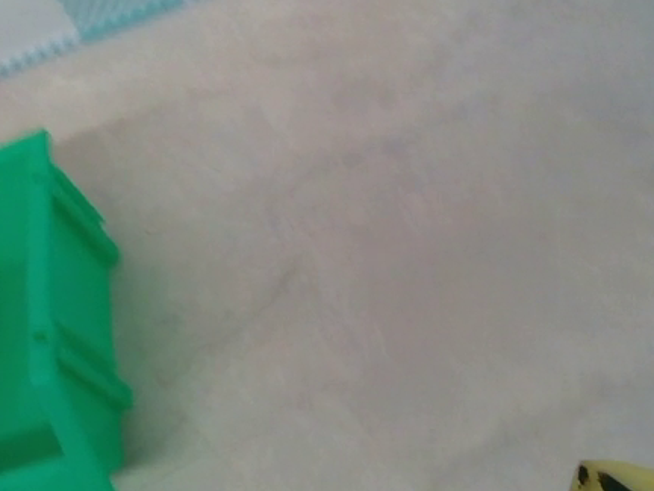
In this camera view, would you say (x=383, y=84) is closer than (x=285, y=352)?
No

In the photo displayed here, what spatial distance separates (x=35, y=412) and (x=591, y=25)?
1.217 ft

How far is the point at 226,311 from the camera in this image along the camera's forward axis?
30.6 cm

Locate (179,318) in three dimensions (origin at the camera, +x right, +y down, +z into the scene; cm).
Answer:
(-7.8, 3.9, 30.9)

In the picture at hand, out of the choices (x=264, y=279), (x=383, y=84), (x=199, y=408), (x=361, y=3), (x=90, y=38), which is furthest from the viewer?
(x=90, y=38)

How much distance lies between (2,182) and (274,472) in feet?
0.67

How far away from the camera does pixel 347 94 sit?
366 millimetres

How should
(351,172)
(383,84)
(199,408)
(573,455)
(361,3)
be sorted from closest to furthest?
(573,455) < (199,408) < (351,172) < (383,84) < (361,3)

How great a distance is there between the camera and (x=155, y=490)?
265 mm

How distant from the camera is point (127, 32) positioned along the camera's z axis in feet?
1.46

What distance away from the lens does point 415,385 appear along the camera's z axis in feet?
0.88

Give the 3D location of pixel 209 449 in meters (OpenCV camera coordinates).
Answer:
(-0.055, 0.095, 0.271)

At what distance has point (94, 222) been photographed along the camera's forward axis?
0.31 metres

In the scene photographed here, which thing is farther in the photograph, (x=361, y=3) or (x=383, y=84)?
(x=361, y=3)

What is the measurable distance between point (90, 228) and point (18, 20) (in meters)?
0.25

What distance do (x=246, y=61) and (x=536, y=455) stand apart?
0.29 meters

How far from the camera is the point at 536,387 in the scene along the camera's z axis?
0.854 feet

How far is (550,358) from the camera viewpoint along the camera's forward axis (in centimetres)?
26.6

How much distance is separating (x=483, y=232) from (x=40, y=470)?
0.749ft

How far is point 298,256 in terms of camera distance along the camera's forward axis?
31.5 cm

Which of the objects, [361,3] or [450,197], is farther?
[361,3]

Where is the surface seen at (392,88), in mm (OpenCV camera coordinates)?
(38, -93, 362)

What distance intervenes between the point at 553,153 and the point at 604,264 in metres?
0.07
